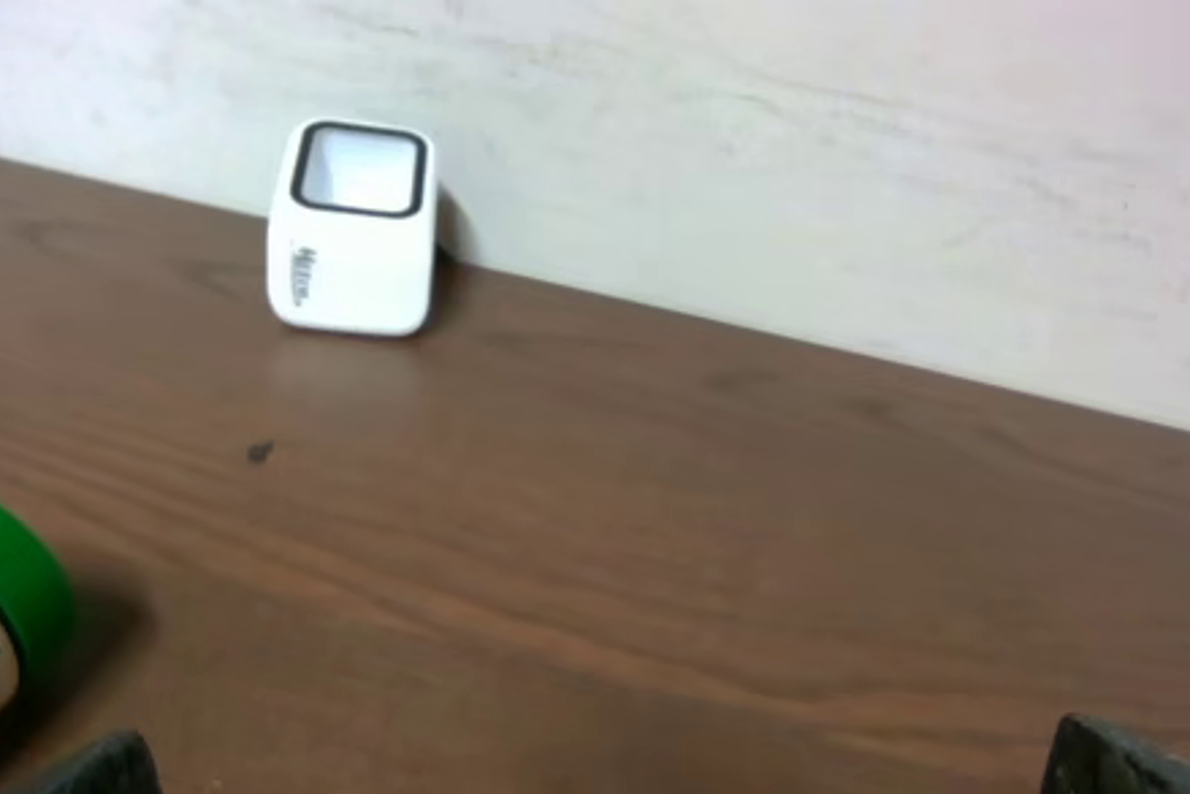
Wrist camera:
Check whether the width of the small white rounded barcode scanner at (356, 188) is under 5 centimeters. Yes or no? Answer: no
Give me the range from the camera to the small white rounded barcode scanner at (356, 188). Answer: Relative to the camera, the small white rounded barcode scanner at (356, 188) sits at a depth of 49.3 centimeters.
